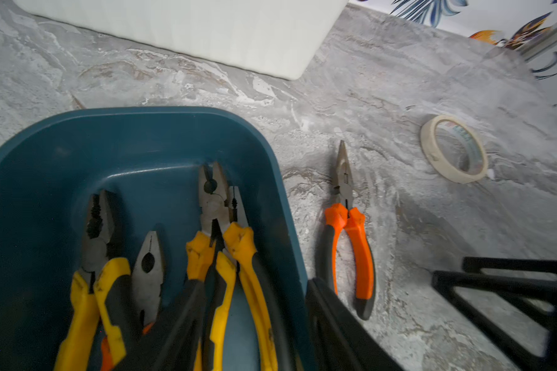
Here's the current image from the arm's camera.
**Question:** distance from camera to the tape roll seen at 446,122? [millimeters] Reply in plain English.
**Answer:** 309 mm from the camera.

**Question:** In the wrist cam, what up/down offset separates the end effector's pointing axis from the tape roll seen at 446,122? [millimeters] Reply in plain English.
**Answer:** Moving 13 mm up aligns it.

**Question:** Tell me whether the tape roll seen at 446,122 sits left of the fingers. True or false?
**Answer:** False.

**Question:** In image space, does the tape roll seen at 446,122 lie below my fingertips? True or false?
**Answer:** False.

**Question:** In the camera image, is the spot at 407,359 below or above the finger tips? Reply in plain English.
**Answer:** In the camera image, the spot at 407,359 is below the finger tips.

